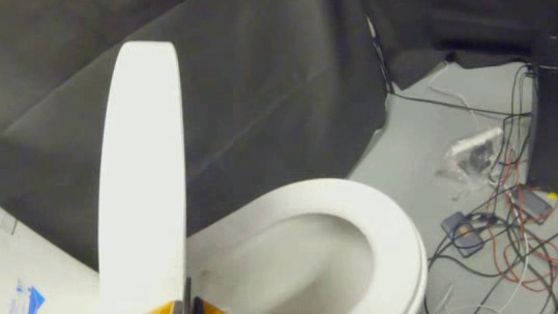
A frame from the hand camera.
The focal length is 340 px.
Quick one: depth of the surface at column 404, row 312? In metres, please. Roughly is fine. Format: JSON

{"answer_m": 0.29}

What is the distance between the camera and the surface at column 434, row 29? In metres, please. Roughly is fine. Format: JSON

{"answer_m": 1.14}

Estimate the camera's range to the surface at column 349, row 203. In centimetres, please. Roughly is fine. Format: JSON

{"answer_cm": 42}

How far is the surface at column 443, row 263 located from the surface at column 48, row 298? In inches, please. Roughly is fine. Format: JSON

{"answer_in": 29}

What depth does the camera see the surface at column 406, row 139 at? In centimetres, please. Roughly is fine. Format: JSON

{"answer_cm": 104}

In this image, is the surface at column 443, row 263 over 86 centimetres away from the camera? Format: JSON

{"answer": false}

